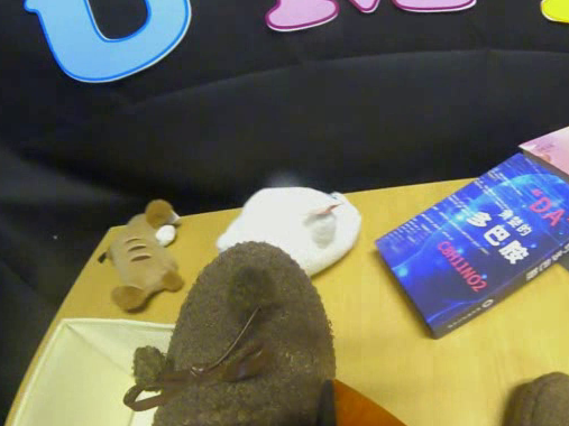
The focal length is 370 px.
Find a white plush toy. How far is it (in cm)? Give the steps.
Location: (304, 220)
Edge pixels: (241, 212), (354, 242)
Apparent size = √((354 - 241)² + (242 - 212)²) = 117 px
True size ≈ 15.6 cm
Distance = focal length · true size / apparent size = 370 · 15.6 / 117 = 49.3 cm
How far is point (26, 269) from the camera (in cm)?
77.9
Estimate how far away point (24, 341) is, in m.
0.722
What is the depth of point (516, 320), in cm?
38.2
